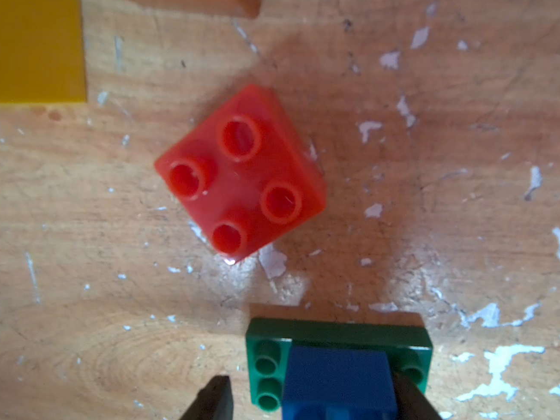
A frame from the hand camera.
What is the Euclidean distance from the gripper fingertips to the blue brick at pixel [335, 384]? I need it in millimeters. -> The gap is 16 millimeters.
